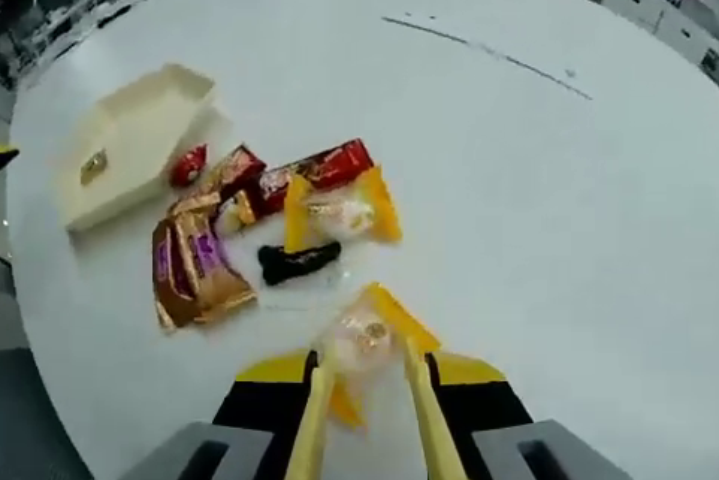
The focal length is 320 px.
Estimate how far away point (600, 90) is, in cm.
30.0
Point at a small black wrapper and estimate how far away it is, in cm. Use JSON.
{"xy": [281, 266], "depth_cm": 18.0}
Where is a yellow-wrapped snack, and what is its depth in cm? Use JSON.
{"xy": [360, 208], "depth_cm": 19.1}
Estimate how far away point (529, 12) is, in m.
0.426
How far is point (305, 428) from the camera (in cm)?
6.1
